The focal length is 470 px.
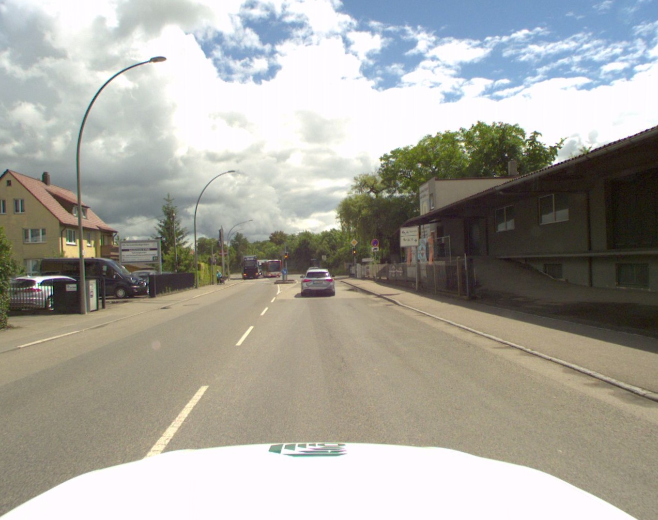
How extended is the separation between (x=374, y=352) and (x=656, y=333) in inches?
202

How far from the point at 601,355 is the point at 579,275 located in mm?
13450

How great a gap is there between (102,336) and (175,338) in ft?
8.89

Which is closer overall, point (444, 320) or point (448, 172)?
point (444, 320)

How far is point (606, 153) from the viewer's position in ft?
40.2

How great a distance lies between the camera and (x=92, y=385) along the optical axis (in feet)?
20.4

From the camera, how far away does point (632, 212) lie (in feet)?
55.7

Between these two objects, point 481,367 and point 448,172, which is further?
point 448,172

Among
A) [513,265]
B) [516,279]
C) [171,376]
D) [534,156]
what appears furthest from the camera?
[534,156]

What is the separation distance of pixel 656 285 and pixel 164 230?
133 feet

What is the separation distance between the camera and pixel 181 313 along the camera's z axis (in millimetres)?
17825

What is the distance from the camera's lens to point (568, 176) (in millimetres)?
15570

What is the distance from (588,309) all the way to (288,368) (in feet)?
29.9

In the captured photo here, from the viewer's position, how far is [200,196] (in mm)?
39515

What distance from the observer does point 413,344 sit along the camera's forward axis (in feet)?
31.1

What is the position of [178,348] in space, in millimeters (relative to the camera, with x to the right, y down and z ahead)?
(-3002, 1741, 9106)

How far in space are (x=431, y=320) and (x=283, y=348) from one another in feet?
19.6

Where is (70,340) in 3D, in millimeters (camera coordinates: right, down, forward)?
(-6634, 2019, 11573)

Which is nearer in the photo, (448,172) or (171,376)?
(171,376)

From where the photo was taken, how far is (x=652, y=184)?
52.5 feet

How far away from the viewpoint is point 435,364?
7429 mm

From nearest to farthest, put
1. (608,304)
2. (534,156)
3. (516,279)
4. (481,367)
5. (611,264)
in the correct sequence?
(481,367) → (608,304) → (611,264) → (516,279) → (534,156)

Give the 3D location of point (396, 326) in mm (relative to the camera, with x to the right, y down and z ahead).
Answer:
(1704, 1709, 12252)
